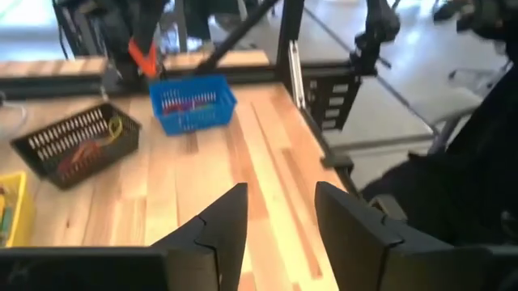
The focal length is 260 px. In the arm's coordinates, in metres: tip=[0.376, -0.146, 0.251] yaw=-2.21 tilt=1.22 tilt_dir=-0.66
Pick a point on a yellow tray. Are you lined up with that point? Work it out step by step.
Yellow tray: at (13, 181)
Where the gripper would land if it went straight down: below the picture
Error right in the picture: about -0.326 m
Error up in the picture: about 0.162 m
Picture right, in the arm's axes = (cos(yaw), sin(yaw)) = (cos(-2.21), sin(-2.21)) = (-0.597, -0.803)
Picture up, in the arm's axes = (-sin(yaw), cos(yaw)) = (0.803, -0.597)
Move = error right * picture right + error up * picture up = -0.326 * (-0.597, -0.803) + 0.162 * (0.803, -0.597) = (0.325, 0.165) m
New position = tip + move = (0.376, -0.146) + (0.325, 0.165) = (0.701, 0.019) m
Length of the move = sqrt(0.325^2 + 0.165^2) = 0.364 m
Lined up (within 0.02 m)? 0.364 >= 0.02, so no
